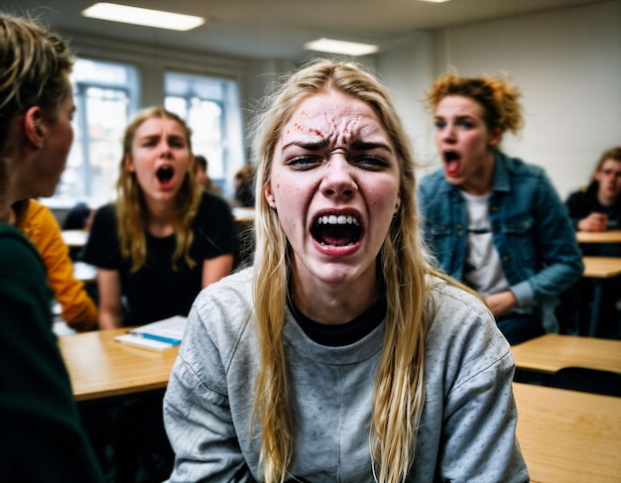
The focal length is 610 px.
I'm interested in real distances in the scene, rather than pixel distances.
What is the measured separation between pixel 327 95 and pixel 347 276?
42 cm

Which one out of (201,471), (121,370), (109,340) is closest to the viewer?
(201,471)

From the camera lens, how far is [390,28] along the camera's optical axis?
4641 millimetres

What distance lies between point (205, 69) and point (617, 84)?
312cm

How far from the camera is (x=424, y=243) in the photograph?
1567 mm

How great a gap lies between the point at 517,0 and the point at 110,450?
3826 millimetres

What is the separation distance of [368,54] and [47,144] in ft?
12.2

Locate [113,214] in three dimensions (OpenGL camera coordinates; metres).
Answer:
(-0.89, 0.12, -2.77)

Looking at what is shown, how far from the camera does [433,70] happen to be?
4.82 m

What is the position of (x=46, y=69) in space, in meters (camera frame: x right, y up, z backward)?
(-0.53, 0.34, -1.23)

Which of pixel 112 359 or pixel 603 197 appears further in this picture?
pixel 603 197

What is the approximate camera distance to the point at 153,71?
5074 mm

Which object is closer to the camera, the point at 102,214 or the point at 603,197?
the point at 102,214

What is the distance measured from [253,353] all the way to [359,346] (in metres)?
0.23

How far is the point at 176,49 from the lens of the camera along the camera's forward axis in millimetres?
5090

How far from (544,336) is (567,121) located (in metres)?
2.43

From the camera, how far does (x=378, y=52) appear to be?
4648mm

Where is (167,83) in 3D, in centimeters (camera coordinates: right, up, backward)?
(-121, 133, -517)

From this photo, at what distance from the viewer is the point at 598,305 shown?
3.53 meters

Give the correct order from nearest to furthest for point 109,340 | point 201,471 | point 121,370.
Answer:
point 201,471 < point 121,370 < point 109,340

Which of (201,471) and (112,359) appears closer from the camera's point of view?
(201,471)

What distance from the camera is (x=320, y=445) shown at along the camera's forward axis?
126cm

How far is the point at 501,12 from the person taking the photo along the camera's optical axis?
14.2 ft
